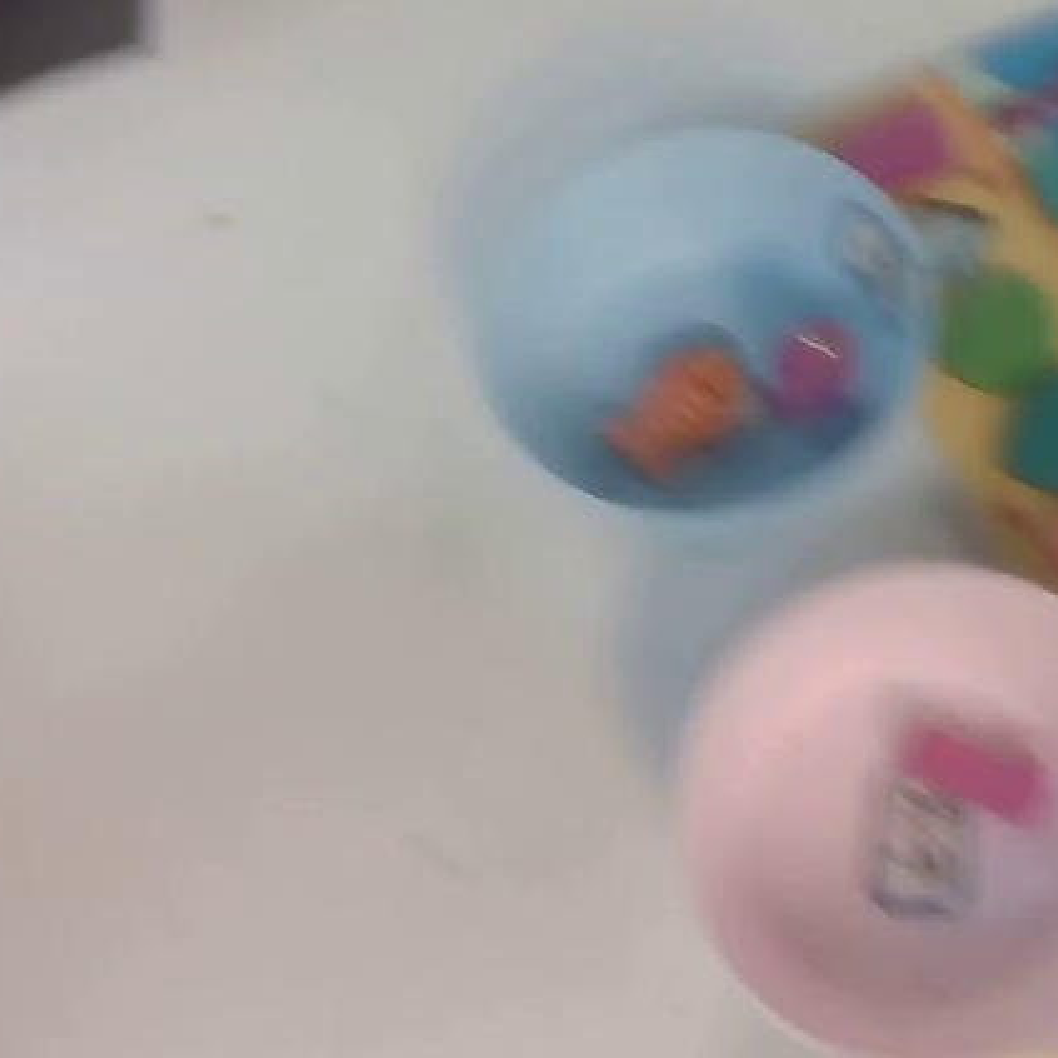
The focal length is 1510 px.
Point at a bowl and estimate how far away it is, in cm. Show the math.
Position in the image: (526, 283)
Edges: (481, 363), (925, 274)
Size in pixels = sqrt((925 - 481)^2 + (363 - 274)^2) = 453 px
Real size: about 12.6 cm
Distance from the camera = focal length * real size / size in pixels = 1510 * 12.6 / 453 = 42.0 cm
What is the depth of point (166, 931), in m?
0.394
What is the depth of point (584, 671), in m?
0.416
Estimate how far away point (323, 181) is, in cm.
48.7
